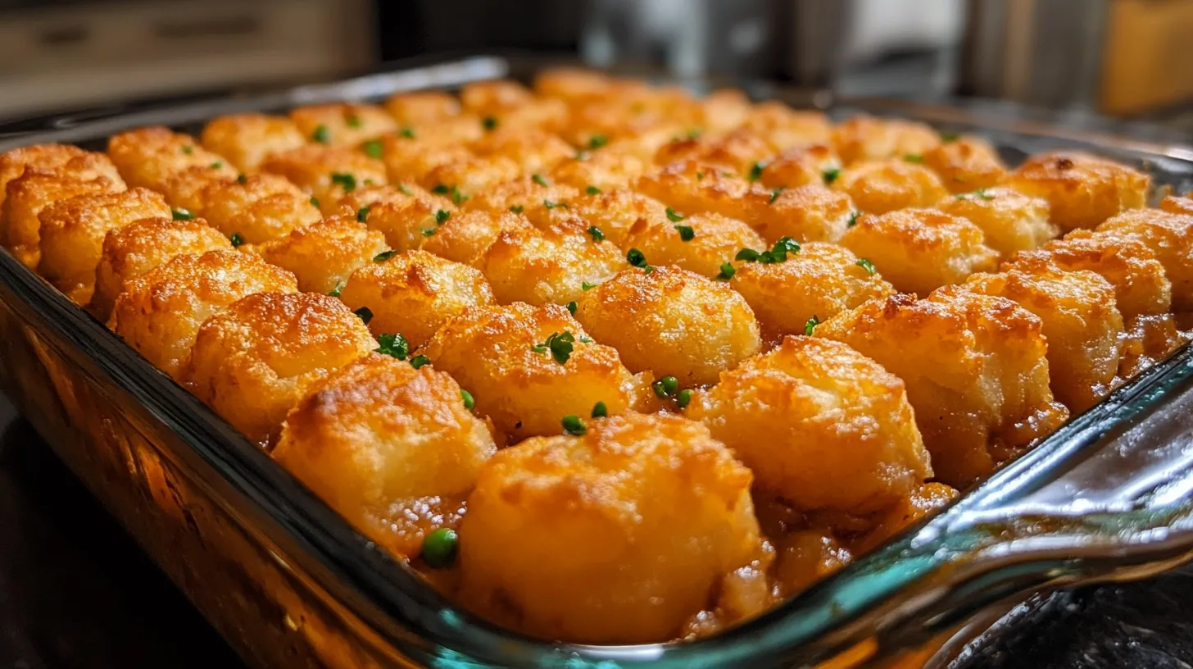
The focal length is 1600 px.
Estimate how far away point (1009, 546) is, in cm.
16.5
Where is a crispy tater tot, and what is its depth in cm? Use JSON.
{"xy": [607, 530], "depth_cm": 17.0}
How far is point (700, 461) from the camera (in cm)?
17.8
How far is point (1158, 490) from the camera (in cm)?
17.2
